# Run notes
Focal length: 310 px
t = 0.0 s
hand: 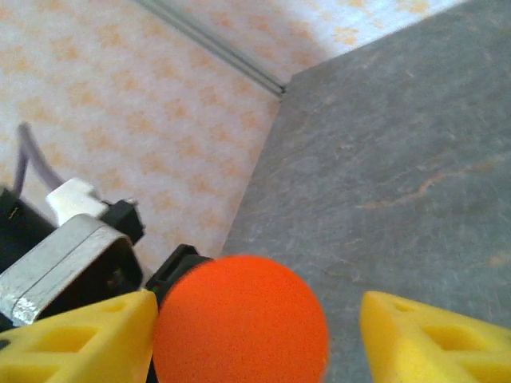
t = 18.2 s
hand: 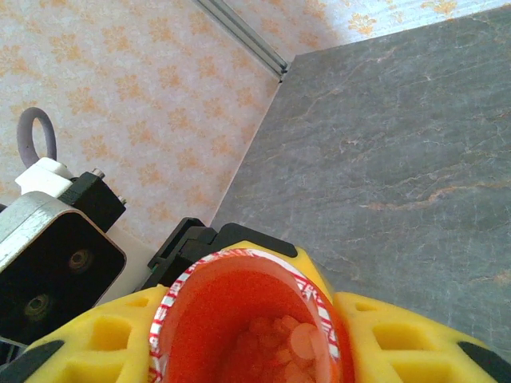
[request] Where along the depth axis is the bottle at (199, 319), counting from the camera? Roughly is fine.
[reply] 8cm
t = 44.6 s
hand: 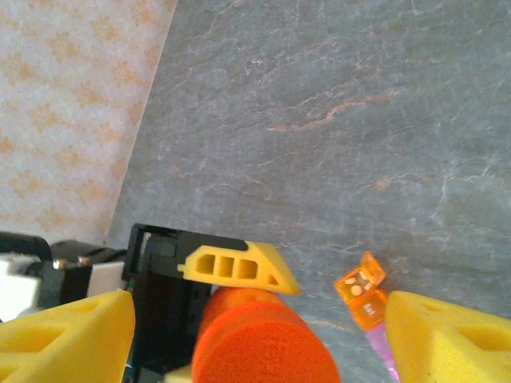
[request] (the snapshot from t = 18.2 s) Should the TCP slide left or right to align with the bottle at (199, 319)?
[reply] Left
